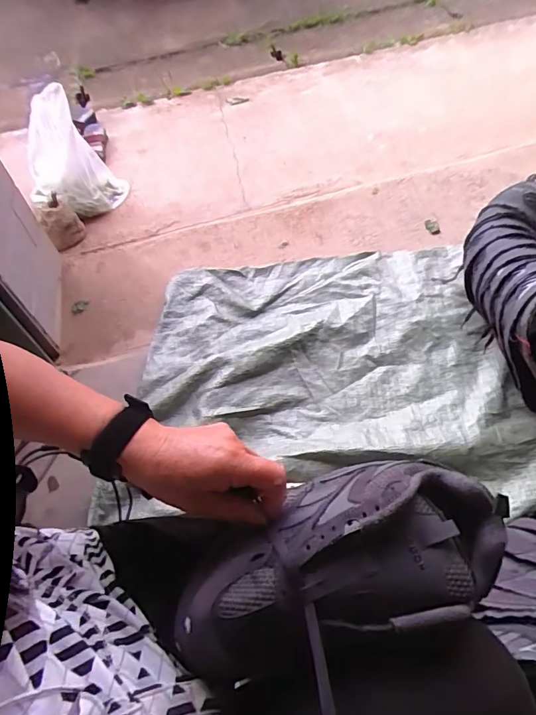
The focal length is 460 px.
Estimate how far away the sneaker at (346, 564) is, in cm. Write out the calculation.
Opposite edges: (177, 610), (507, 512)
Real size parallel to the image plane ≈ 25.8 cm
Size in pixels = sqrt((507 - 177)^2 + (610 - 512)^2) = 344 px
Depth = focal length * real size / size in pixels = 460 * 25.8 / 344 = 34.5 cm
